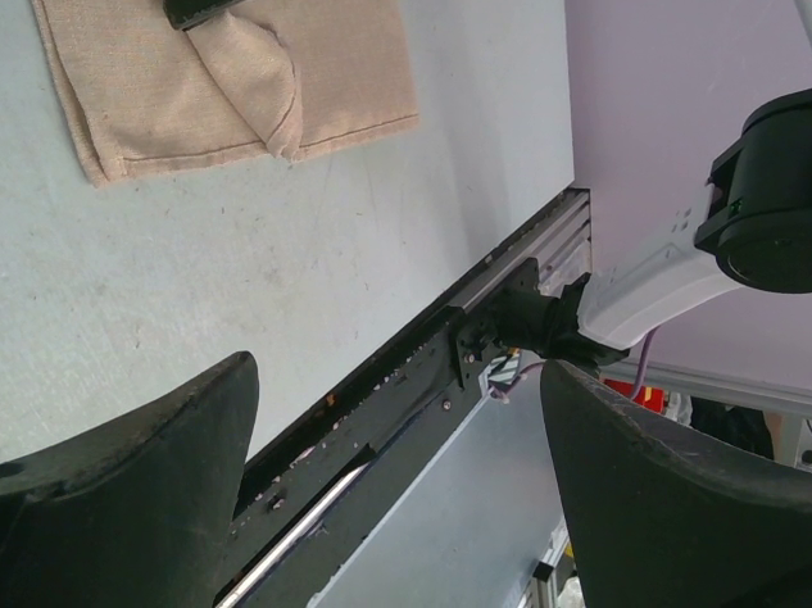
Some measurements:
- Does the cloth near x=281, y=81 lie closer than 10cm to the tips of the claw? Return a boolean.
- False
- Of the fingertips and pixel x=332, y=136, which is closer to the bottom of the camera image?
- The fingertips
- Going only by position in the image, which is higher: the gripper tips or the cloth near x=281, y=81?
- The cloth near x=281, y=81
